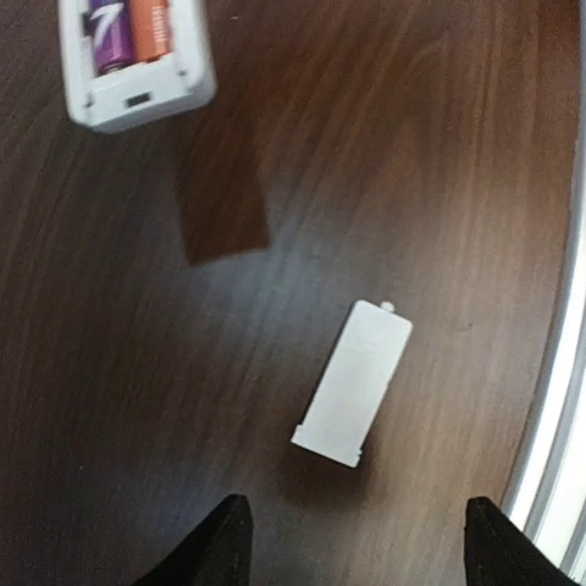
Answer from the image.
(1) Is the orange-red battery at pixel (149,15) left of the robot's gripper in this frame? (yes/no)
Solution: Yes.
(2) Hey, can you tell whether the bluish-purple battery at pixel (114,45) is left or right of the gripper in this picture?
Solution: Left.
